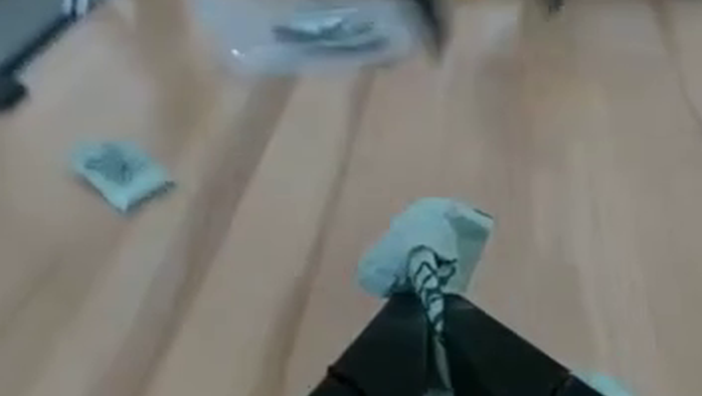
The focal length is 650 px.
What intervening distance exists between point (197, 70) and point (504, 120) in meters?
0.196

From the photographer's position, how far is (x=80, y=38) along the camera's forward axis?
0.455 m

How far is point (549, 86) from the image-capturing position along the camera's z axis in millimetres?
391

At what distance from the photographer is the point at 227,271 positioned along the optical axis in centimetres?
28.0

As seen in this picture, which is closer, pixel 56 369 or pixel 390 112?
pixel 56 369

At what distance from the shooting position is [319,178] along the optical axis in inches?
12.95

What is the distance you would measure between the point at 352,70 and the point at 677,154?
19.5 cm

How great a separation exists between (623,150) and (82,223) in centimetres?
27.6

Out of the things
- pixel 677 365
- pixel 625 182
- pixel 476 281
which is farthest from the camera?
pixel 625 182

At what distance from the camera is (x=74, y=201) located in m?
0.320

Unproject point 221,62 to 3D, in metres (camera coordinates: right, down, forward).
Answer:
(-0.084, -0.088, 0.424)

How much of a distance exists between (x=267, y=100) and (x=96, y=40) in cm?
15.2

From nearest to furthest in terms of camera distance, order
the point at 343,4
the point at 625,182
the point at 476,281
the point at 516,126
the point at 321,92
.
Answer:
the point at 476,281 < the point at 625,182 < the point at 516,126 < the point at 321,92 < the point at 343,4

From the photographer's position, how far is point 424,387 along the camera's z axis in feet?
0.238

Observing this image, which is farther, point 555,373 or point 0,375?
point 0,375

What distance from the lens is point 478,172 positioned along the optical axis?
32.9cm

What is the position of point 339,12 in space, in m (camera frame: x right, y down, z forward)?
(-0.008, -0.127, 0.446)

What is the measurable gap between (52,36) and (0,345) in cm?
27.7

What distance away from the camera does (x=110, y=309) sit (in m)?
0.266

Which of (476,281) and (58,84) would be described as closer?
(476,281)

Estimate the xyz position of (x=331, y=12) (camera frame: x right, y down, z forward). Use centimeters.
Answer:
(-1.3, -12.7, 44.5)

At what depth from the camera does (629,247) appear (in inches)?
11.20

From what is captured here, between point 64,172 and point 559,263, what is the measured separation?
252mm
